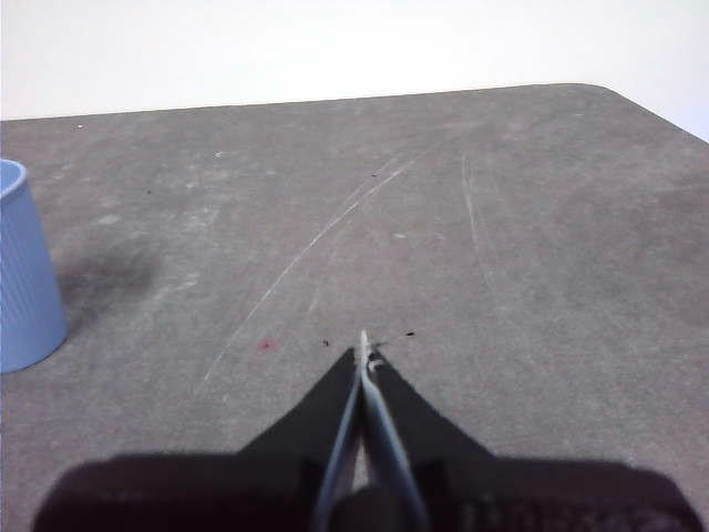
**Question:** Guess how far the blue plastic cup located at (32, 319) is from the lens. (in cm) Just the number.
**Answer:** 28.1

